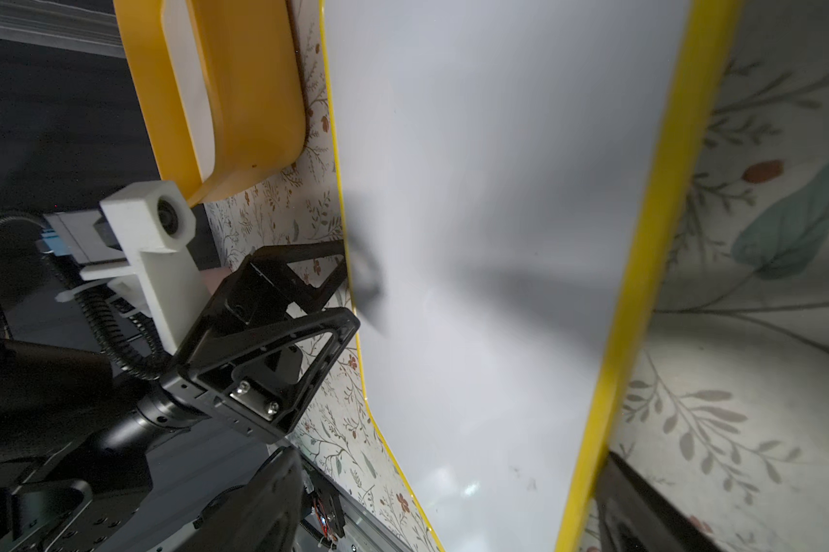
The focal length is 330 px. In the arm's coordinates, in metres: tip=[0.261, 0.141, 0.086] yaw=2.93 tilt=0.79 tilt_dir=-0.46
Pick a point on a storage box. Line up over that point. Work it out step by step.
Storage box: at (251, 101)
Going straight down, the gripper lands at: (575, 366)
Offset right in the image ≈ -0.219 m
Offset up in the image ≈ 0.125 m
Image right, in the arm's axes = (cos(yaw), sin(yaw)) = (cos(2.93), sin(2.93)) = (-0.978, 0.210)
Image up, in the arm's axes = (-sin(yaw), cos(yaw)) = (-0.210, -0.978)
Move = offset right · image right + offset up · image up = -0.219 · (-0.978, 0.210) + 0.125 · (-0.210, -0.978) = (0.188, -0.168) m
Target = tip + move = (0.261, 0.141) + (0.188, -0.168) = (0.449, -0.027) m
Length of the move = √(0.188² + (-0.168)²) = 0.252 m
Lined up to begin with (within 0.02 m)? 0.252 ≥ 0.02, so no
